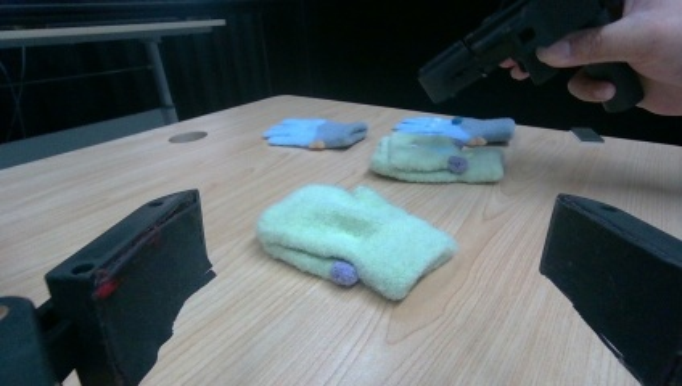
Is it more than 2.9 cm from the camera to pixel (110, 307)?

yes

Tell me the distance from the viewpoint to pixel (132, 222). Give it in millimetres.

~76 mm

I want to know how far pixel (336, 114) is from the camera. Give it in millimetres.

~524 mm

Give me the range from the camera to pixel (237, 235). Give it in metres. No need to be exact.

~0.24 m

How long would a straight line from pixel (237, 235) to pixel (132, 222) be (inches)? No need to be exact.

~7 in

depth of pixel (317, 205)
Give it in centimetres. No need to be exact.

~23 cm

